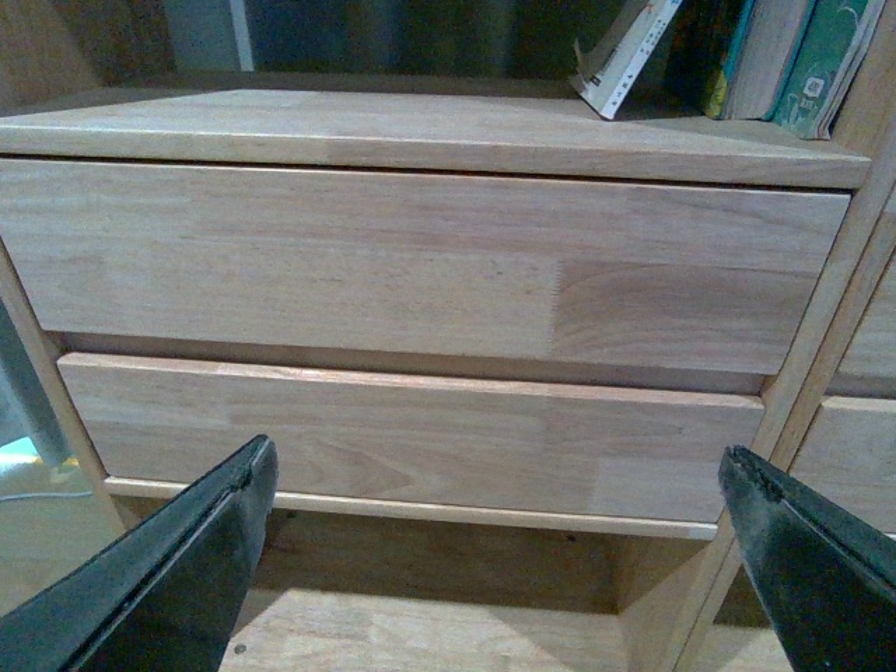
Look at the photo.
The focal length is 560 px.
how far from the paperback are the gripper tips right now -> 0.376 m.
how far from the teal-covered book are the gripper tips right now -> 0.422 m.
